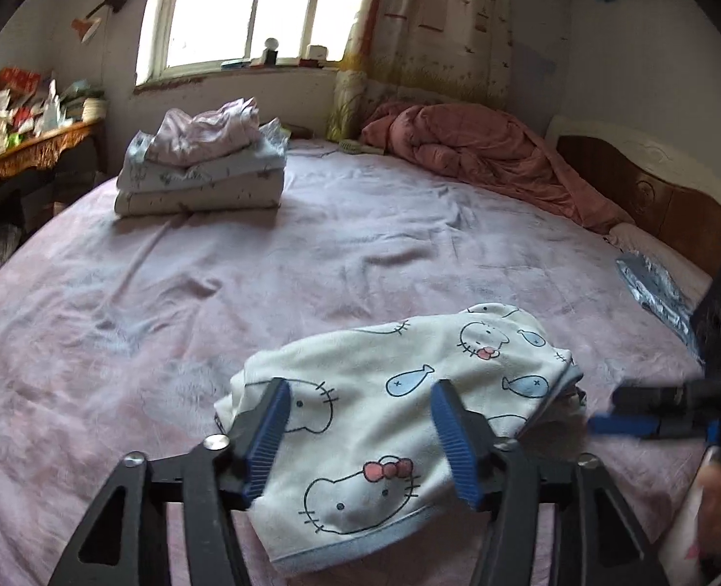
How far back from the lens is the surface at column 532, row 196?
1) 130 millimetres 2) 246 millimetres 3) 877 millimetres 4) 464 millimetres
3
Need depth of the surface at column 384, row 337 from the camera.
1) 285 millimetres 2) 184 millimetres
2
So is the surface at column 507, row 201 further from the camera than 400 millimetres, would you say?
1) No 2) Yes
2
